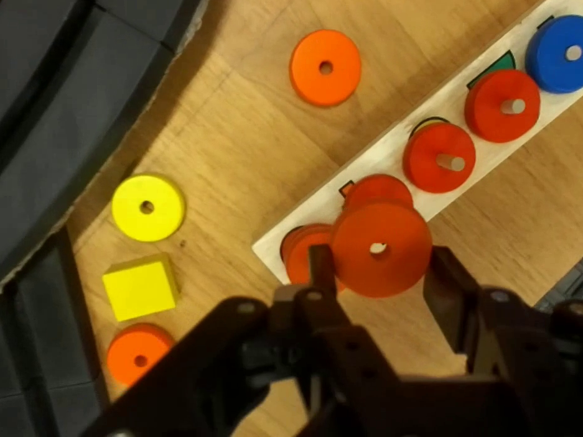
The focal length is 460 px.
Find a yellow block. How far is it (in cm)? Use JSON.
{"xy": [140, 287], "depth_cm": 24.3}
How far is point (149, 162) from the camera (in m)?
0.244
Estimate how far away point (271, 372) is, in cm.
12.0
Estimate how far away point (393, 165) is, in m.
0.244
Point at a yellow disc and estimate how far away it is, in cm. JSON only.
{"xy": [146, 225], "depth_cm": 24.1}
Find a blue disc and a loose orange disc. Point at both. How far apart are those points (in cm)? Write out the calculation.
Blue disc: pixel (558, 64), depth ≈ 22.7 cm
Loose orange disc: pixel (312, 79), depth ≈ 23.2 cm
Offset in the image plane ≈ 12.3 cm
Depth offset = 23.2 − 22.7 = 0.5 cm
Straight-line distance = √(offset in the image plane² + depth offset²) = √(12.3² + 0.5²) = 12.3 cm
